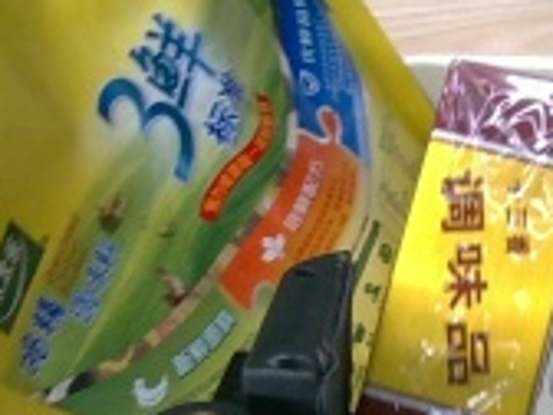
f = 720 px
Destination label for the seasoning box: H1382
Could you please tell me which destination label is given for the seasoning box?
H1382

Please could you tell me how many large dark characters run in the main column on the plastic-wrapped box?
Three characters

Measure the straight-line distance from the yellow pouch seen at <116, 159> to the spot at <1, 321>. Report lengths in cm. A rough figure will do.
4 cm.

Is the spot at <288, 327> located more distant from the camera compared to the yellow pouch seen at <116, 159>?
No.

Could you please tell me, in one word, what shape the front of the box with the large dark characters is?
Rectangular

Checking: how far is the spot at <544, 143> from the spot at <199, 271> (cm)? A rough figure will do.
9 cm.

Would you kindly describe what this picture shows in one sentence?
A yellow bag with green, blue and orange printing lies beside a shiny, plastic-wrapped yellow and dark red box, with a black gripper part at the bottom of the view.

